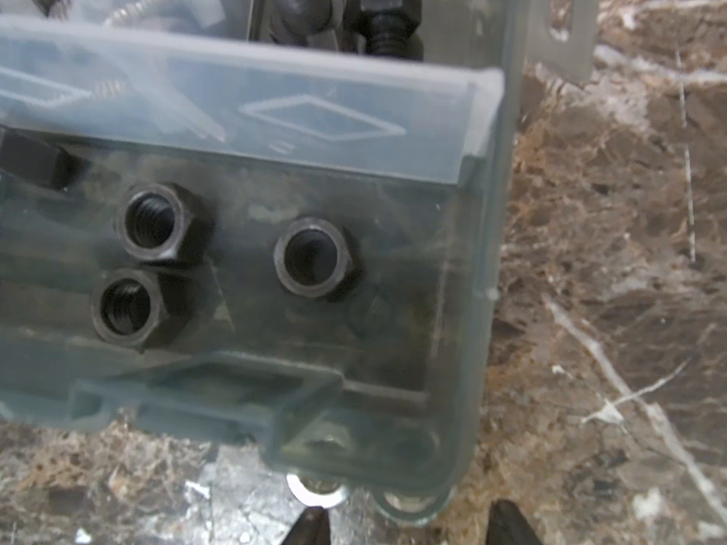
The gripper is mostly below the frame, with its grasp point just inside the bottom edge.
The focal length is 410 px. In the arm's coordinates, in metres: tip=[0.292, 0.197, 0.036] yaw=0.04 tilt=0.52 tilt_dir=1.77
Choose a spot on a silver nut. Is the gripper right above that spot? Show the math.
Silver nut: at (164, 224)
Going straight down, the gripper lands at: (414, 481)
Error right in the image: about -0.072 m
Error up in the image: about 0.071 m
Image right, in the arm's axes = (cos(yaw), sin(yaw)) = (cos(0.04), sin(0.04)) = (0.999, 0.040)
Image up, in the arm's axes = (-sin(yaw), cos(yaw)) = (-0.040, 0.999)
Move = error right * image right + error up * image up = -0.072 * (0.999, 0.040) + 0.071 * (-0.040, 0.999) = (-0.075, 0.068) m
New position = tip + move = (0.292, 0.197) + (-0.075, 0.068) = (0.217, 0.265) m
Distance to move = sqrt((-0.075)^2 + 0.068^2) = 0.101 m
Lined up (within 0.02 m)? 0.101 >= 0.02, so no
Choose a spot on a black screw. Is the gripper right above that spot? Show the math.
Black screw: at (384, 6)
Going straight down, the gripper lands at: (414, 481)
Error right in the image: about -0.006 m
Error up in the image: about 0.120 m
Image right, in the arm's axes = (cos(yaw), sin(yaw)) = (cos(0.04), sin(0.04)) = (0.999, 0.040)
Image up, in the arm's axes = (-sin(yaw), cos(yaw)) = (-0.040, 0.999)
Move = error right * image right + error up * image up = -0.006 * (0.999, 0.040) + 0.120 * (-0.040, 0.999) = (-0.011, 0.120) m
New position = tip + move = (0.292, 0.197) + (-0.011, 0.120) = (0.281, 0.317) m
Distance to move = sqrt((-0.011)^2 + 0.120^2) = 0.121 m
Lined up (within 0.02 m)? 0.121 >= 0.02, so no
